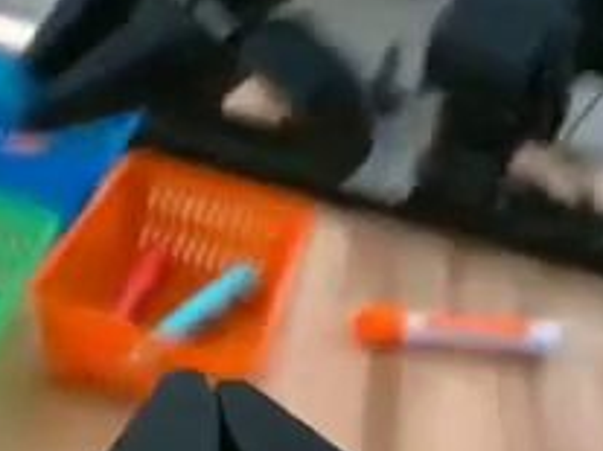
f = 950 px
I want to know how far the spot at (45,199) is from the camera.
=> From the viewpoint of this photo, the spot at (45,199) is 0.528 meters away.
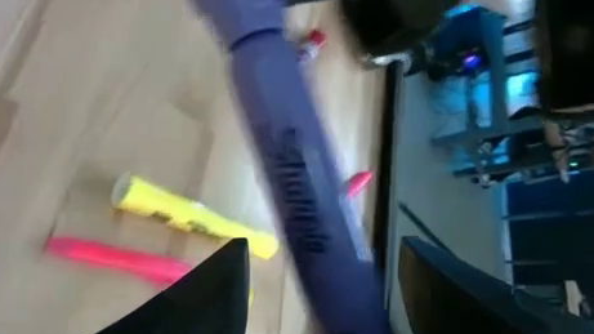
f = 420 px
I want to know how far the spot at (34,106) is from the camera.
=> From the viewpoint of this photo, the spot at (34,106) is 0.191 meters away.
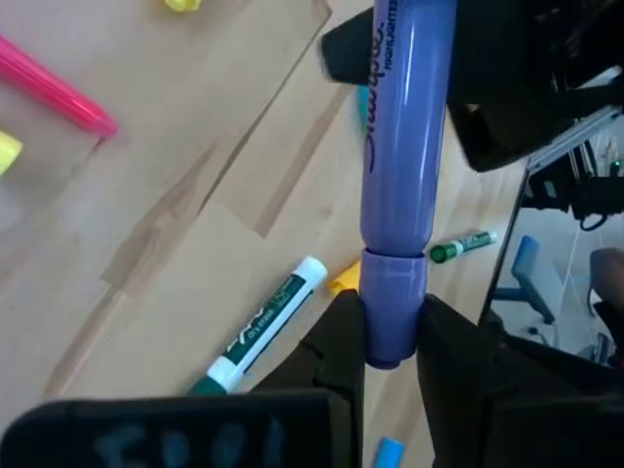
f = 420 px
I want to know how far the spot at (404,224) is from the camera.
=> From the viewpoint of this photo, the spot at (404,224) is 0.088 meters away.
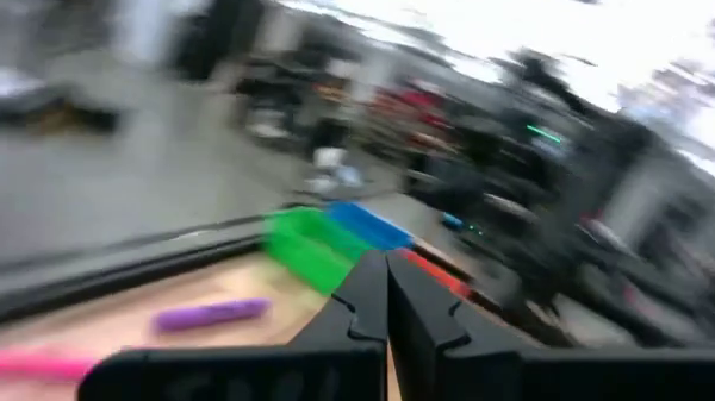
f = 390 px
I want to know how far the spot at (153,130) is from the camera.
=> From the viewpoint of this photo, the spot at (153,130) is 2.434 meters away.
